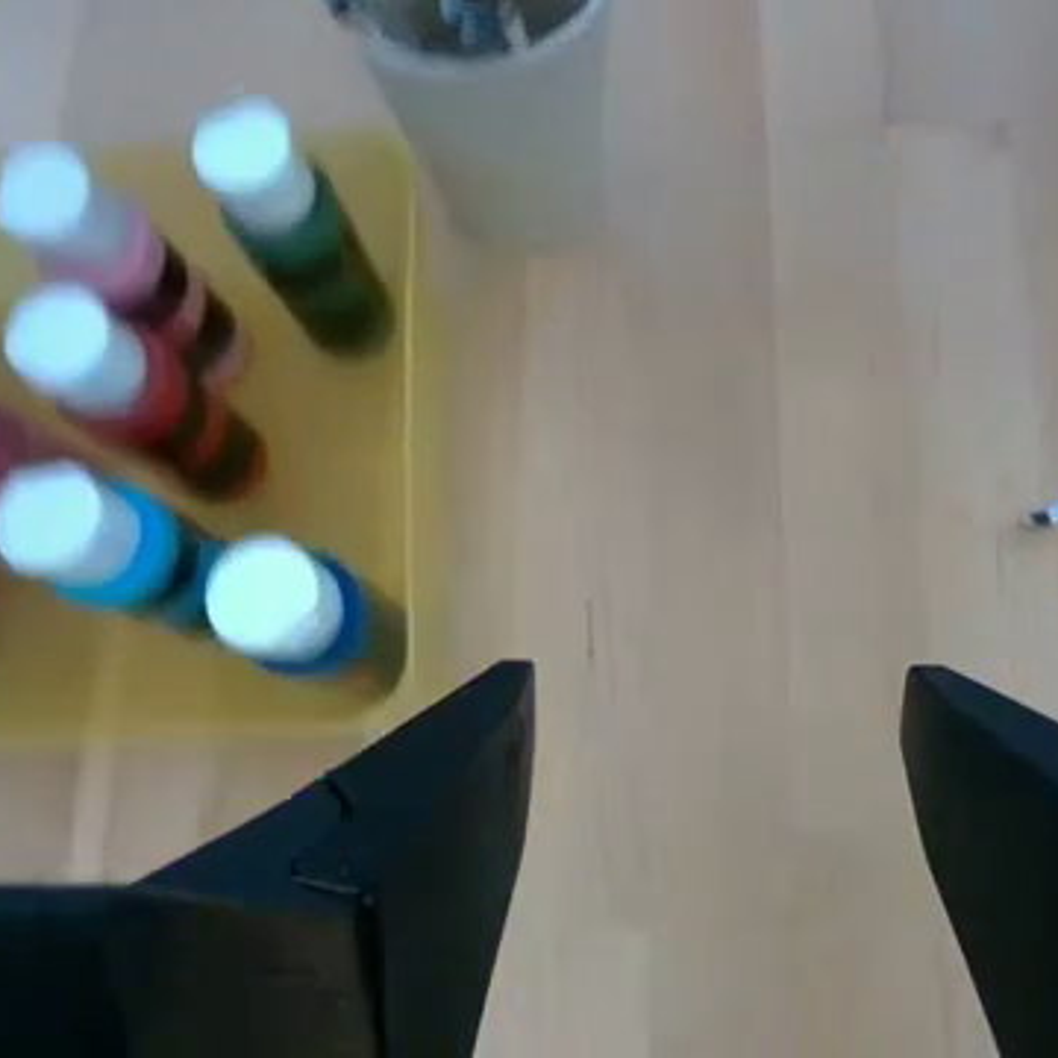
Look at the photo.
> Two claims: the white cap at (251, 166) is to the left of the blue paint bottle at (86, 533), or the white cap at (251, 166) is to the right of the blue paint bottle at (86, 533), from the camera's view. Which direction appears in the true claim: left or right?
right
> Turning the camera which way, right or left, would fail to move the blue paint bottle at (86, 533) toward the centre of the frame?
right
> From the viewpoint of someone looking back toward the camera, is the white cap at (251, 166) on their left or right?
right
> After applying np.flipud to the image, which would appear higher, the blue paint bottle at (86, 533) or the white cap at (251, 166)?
the blue paint bottle
